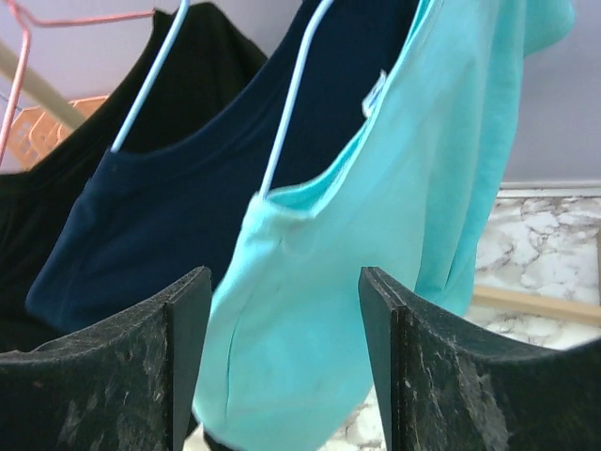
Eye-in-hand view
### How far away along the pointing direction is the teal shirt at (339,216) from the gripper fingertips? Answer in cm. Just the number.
4.5

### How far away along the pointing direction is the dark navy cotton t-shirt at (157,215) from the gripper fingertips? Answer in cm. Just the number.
8.6

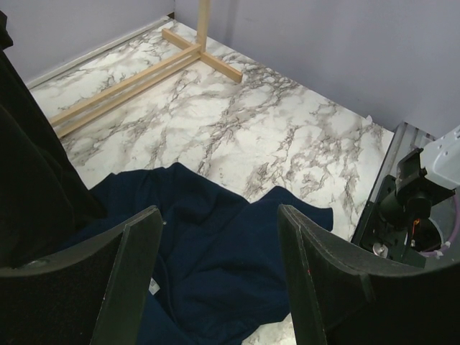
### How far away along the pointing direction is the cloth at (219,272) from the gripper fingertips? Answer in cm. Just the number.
5.7

